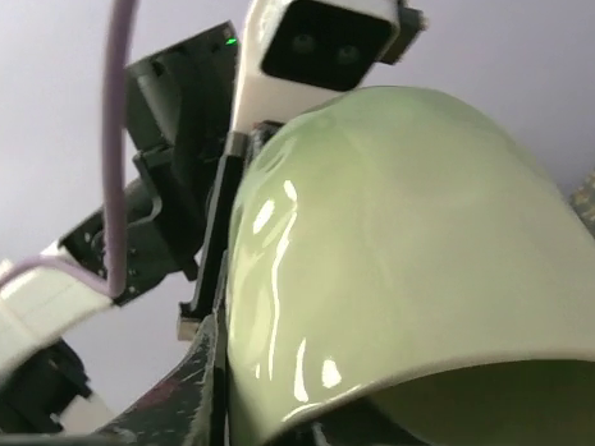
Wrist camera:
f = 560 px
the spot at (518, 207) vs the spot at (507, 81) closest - The spot at (518, 207)
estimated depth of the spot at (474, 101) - 71.2 cm
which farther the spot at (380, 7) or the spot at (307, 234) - The spot at (380, 7)
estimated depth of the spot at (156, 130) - 28.9 cm
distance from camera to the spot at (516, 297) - 8.8 cm
